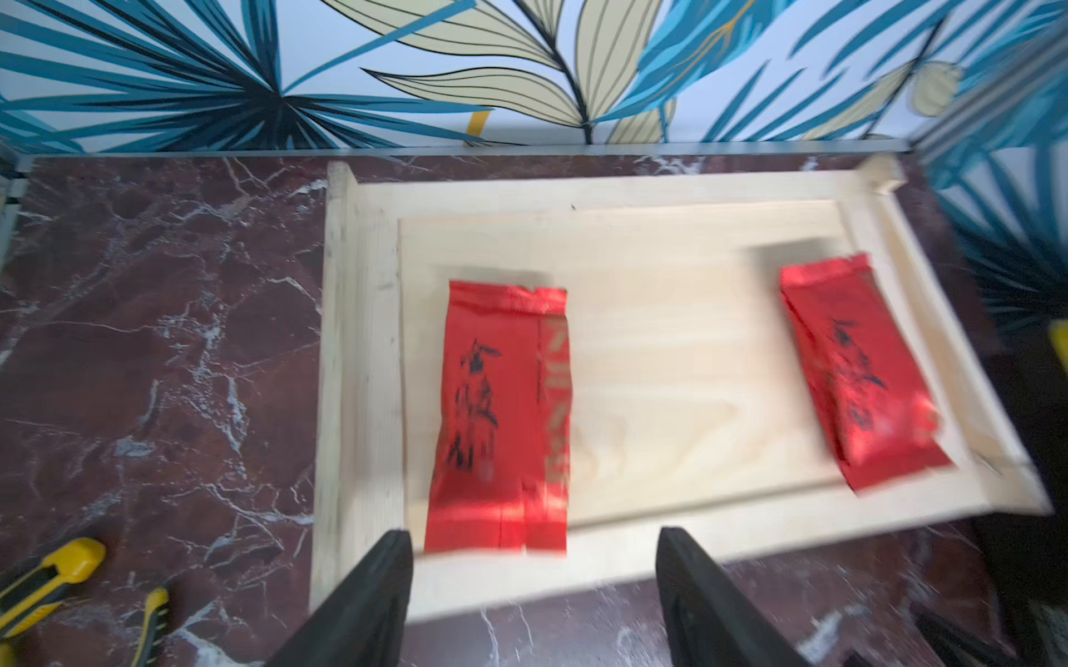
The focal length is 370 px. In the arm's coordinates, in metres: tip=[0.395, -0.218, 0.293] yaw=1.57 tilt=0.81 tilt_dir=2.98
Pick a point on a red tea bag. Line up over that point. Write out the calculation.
Red tea bag: pixel (498, 487)
Going straight down, the gripper lands at: (510, 517)
Offset right in the image ≈ -0.005 m
Offset up in the image ≈ 0.010 m
Image right, in the arm's axes = (cos(yaw), sin(yaw)) = (cos(1.57), sin(1.57)) = (0.001, 1.000)
Image up, in the arm's axes = (-sin(yaw), cos(yaw)) = (-1.000, 0.001)
Move = offset right × image right + offset up × image up = -0.005 × (0.001, 1.000) + 0.010 × (-1.000, 0.001) = (-0.010, -0.005) m
Target = tip + move = (0.395, -0.218) + (-0.010, -0.005) = (0.385, -0.223) m
Length of the move = √((-0.010)² + (-0.005)²) = 0.011 m
Already lined up (within 0.02 m)? 0.011 < 0.02, so yes
